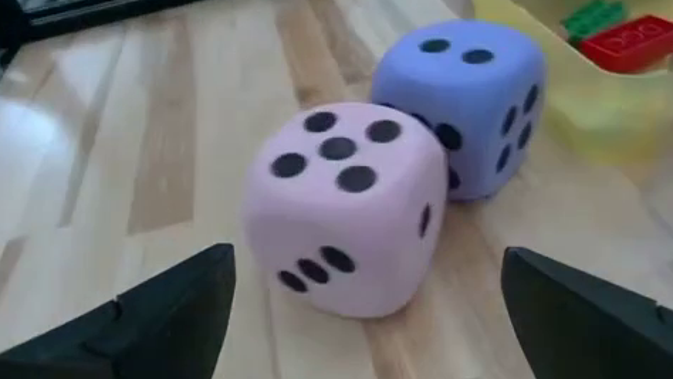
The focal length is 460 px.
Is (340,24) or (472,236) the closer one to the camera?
(472,236)

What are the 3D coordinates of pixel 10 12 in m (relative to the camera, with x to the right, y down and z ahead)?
(-0.409, -0.223, 0.562)

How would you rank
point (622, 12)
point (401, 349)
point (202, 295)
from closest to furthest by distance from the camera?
point (202, 295)
point (401, 349)
point (622, 12)

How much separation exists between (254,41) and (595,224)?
37.1cm

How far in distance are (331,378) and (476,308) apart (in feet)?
0.258

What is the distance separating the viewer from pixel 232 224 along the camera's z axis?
0.969 feet

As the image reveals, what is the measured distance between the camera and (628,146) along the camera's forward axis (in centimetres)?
27.4

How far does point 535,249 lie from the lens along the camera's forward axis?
25.0cm

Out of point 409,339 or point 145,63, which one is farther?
point 145,63

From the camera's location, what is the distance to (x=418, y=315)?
23.2cm

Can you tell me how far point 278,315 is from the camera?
0.243m

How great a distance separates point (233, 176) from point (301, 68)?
5.87 inches

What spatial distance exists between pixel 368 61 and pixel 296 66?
0.226ft

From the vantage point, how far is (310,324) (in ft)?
0.775

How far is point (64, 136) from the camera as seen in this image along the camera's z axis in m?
0.403

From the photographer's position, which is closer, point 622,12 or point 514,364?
point 514,364

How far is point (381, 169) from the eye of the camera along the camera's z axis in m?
0.196

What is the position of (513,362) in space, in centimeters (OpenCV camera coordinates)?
(7.9, 7.8, 20.8)

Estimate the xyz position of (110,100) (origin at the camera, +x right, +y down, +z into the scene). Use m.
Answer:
(-0.219, -0.087, 0.439)

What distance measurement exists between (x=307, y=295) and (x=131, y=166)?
8.09 inches

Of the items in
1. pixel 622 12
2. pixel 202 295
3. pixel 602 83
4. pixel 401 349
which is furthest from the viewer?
pixel 622 12

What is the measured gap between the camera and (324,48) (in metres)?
0.450
